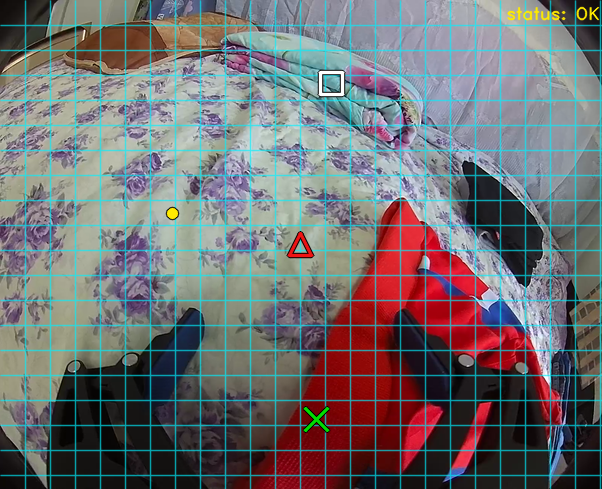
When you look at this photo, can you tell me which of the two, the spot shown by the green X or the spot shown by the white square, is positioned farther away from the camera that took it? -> spot shown by the white square
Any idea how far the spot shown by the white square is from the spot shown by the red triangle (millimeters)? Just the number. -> 345
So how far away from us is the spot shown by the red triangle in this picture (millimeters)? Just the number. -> 147
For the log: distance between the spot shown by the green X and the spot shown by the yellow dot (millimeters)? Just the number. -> 128
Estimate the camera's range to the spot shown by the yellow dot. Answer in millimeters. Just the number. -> 119
